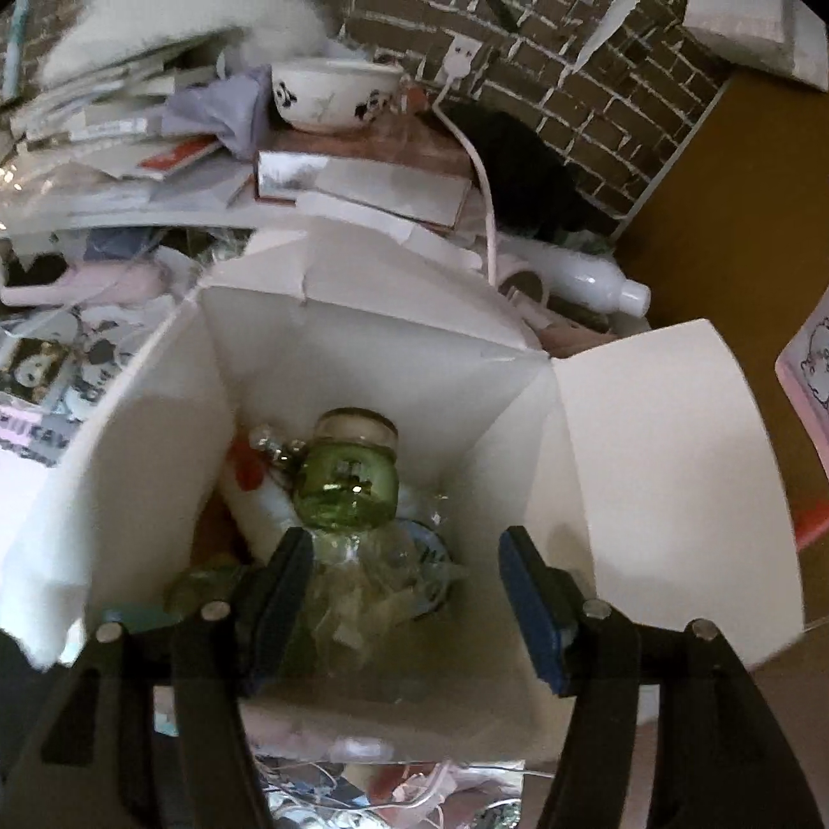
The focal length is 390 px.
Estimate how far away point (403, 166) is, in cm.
22.7
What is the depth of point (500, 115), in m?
0.279
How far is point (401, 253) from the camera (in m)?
0.185
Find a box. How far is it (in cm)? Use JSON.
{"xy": [629, 453], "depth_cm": 12.0}
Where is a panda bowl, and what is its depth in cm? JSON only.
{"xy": [352, 108], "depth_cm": 22.0}
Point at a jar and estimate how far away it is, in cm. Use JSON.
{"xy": [345, 484], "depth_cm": 16.4}
